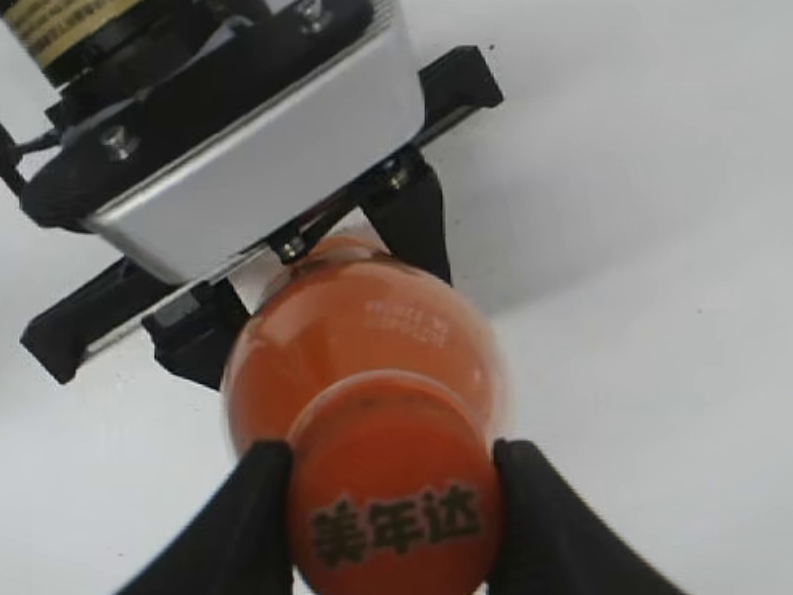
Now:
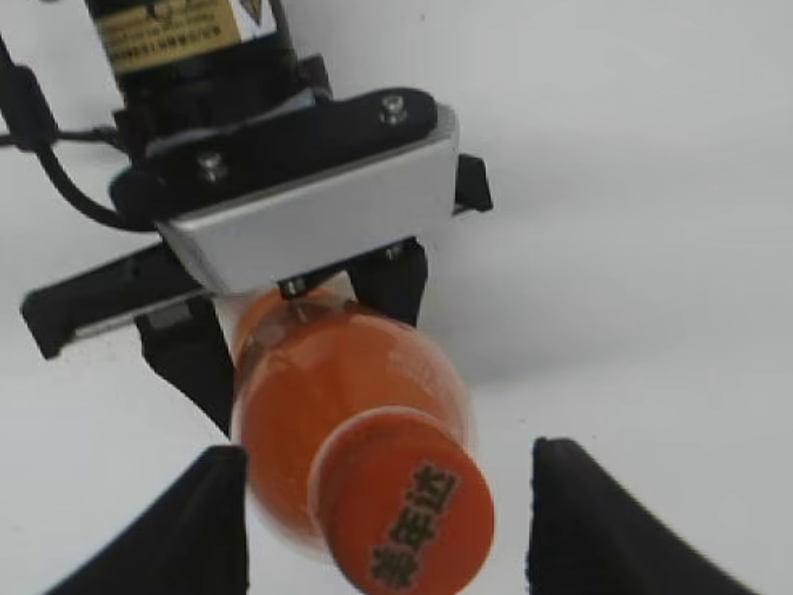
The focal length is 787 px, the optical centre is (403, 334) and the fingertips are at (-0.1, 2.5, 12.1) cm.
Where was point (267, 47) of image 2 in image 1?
out of view
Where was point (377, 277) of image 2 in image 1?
[383, 213]
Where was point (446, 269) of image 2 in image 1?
[478, 179]
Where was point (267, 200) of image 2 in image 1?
[191, 164]
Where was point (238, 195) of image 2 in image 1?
[159, 167]
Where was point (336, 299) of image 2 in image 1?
[344, 249]
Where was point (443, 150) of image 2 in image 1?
[385, 46]
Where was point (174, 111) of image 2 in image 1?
[92, 92]
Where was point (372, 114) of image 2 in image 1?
[291, 28]
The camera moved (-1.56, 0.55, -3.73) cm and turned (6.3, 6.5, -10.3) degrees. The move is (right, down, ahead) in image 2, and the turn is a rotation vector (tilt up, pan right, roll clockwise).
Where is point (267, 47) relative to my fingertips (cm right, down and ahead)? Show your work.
In image 1: out of view, so can't triangulate
Depth by eye ~ 22.0 cm
Right of the camera = (x - centre x) * depth / focal length = (267 - 403) * 22.0 / 787 = -3.8 cm
Down from the camera = (y - centre y) * depth / focal length = (47 - 334) * 22.0 / 787 = -8.0 cm
From the fingertips = (right, down, depth) - fingertips = (-3.8, -8.0, 22.0) - (-0.1, 2.5, 12.1) = (-3.7, -10.5, 9.9) cm
Would closing now pinch that exact spot? no
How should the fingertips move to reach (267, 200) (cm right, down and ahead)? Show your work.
In image 1: (191, 164)
Lens distortion: small
With the camera's turn undone = (191, 164) rotated by (-6.3, -6.5, 10.3) degrees = (125, 205)
Parallax in x = 125 - 267 = -142 px
Pixels from centre = 125 - 403 = -278 px
Depth = (focal length * move right - pixels from centre * move ahead) / parallax = (787 * (-1.56) - (-278) * (-3.73)) / (-142) = (-1227.72 - 1036.94) / (-142) = -2264.66 / (-142) = 15.9 cm
Right of the camera = (x - centre x) * depth / focal length = (267 - 403) * 15.9 / 787 = -2.7 cm
Down from the camera = (y - centre y) * depth / focal length = (200 - 334) * 15.9 / 787 = -2.7 cm
From the fingertips = (right, down, depth) - fingertips = (-2.7, -2.7, 15.9) - (-0.1, 2.5, 12.1) = (-2.6, -5.2, 3.8) cm
Would closing now pinch that exact spot? no
